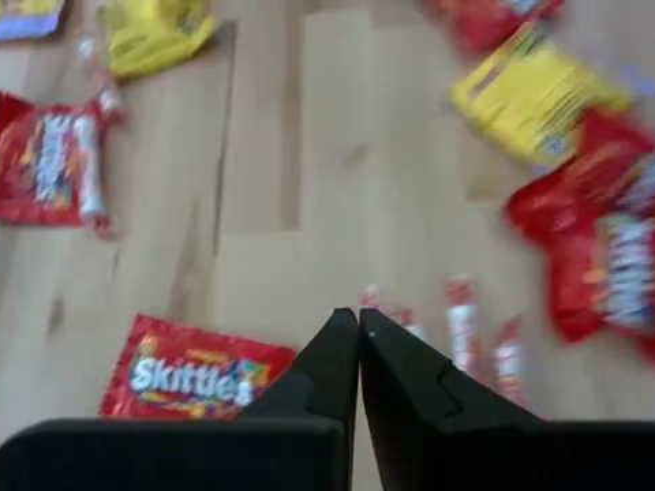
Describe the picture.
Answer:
A black gripper is above a light wooden surface scattered with red and yellow candy packets, including Skittles, and small wrapped candy rolls.
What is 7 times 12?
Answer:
7 times 12 is 84.
From point 157,233, how far is the rolls near 464,321? Reply in plain English.
Answer:
Best guess: 6 inches.
Tell me the distance from the viewpoint to the rolls near 464,321. Reply in plain English.
Answer:
The camera is 8 inches from the rolls near 464,321.
Report the depth value at point 157,233. Reply in plain English.
Answer:
I'd say 9 inches.
What's the as-the-crow-flies distance from point 124,265 to point 489,198? Reply in plain English.
Answer:
Approximately 8 inches.
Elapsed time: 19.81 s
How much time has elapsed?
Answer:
19.81 s have elapsed.
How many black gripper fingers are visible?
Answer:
Two fingers
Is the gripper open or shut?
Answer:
The gripper is shut.
